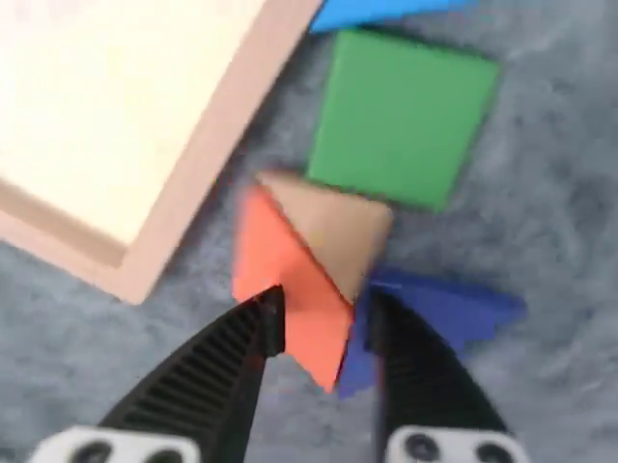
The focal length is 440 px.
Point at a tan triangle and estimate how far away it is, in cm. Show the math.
Pixel: (344, 227)
Edge pixels: (303, 240), (361, 197)
Size in pixels = sqrt((361 - 303)^2 + (240 - 197)^2) = 72 px
Real size ≈ 1.9 cm
Depth = focal length * real size / size in pixels = 440 * 1.9 / 72 = 11.6 cm
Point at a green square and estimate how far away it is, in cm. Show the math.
Pixel: (407, 101)
Edge pixels: (384, 199), (420, 45)
Size in pixels = sqrt((420 - 384)^2 + (199 - 45)^2) = 158 px
Real size ≈ 3.5 cm
Depth = focal length * real size / size in pixels = 440 * 3.5 / 158 = 9.7 cm
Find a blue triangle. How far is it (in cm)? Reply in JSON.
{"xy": [466, 313], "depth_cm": 12.4}
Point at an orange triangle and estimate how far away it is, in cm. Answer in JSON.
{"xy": [271, 255], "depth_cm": 12.1}
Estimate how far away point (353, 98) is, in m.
0.097
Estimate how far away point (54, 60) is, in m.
0.099
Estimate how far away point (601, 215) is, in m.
0.110
